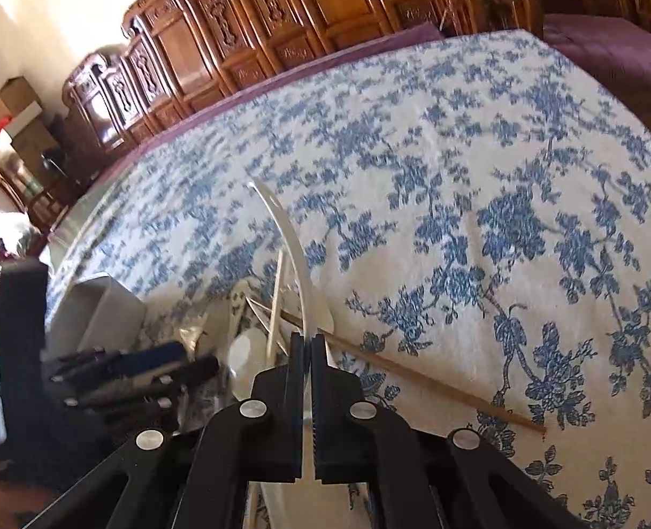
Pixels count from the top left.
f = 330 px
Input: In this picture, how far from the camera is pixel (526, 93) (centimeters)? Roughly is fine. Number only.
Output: 28
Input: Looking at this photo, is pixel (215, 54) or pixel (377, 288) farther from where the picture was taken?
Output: pixel (215, 54)
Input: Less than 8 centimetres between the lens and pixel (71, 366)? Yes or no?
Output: no
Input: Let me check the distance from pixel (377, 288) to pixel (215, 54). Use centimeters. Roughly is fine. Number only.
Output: 136
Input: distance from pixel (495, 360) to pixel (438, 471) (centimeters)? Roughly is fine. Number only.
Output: 11
